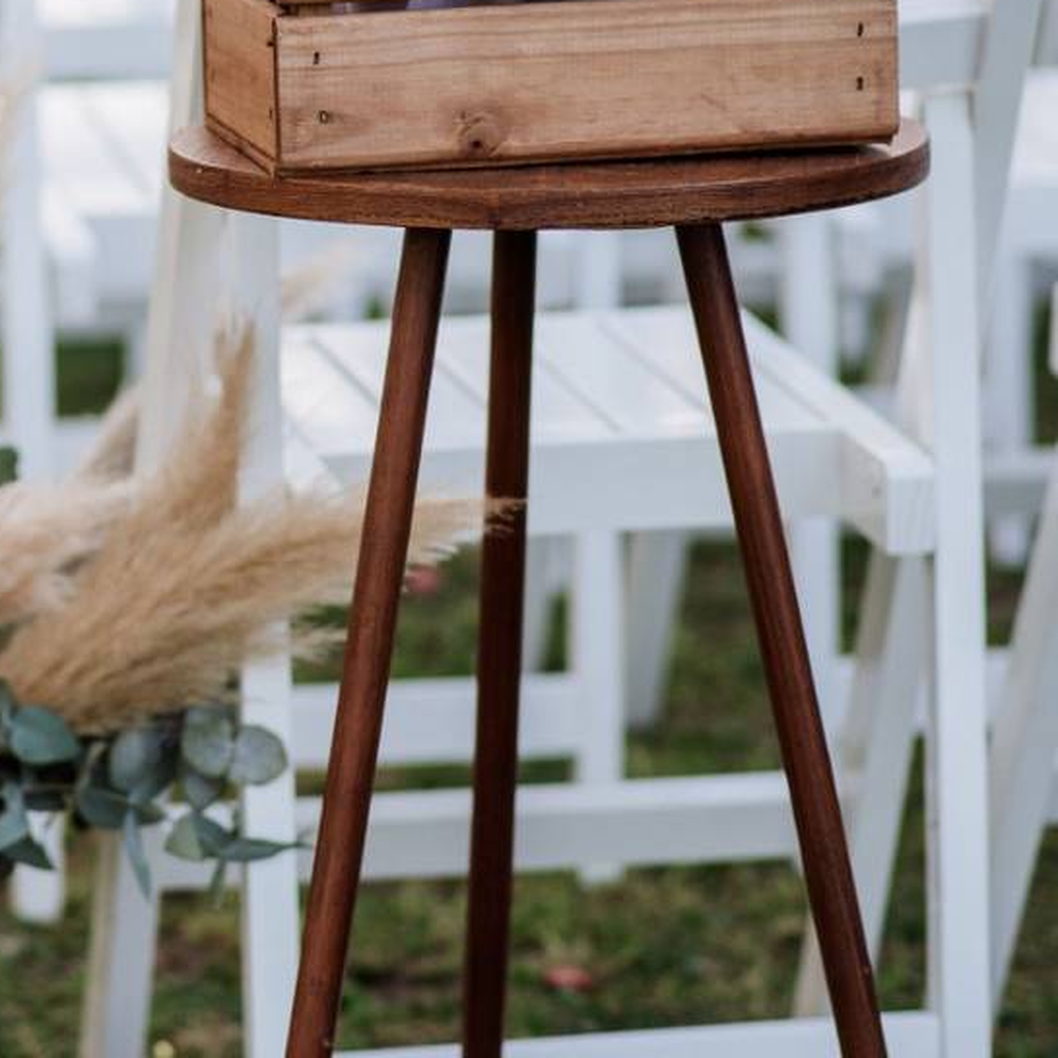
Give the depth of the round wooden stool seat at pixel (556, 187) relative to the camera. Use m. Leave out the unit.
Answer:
2.04
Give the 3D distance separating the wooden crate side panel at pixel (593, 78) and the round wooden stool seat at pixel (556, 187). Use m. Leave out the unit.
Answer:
0.06
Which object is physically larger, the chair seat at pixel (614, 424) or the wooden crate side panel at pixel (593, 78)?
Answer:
chair seat
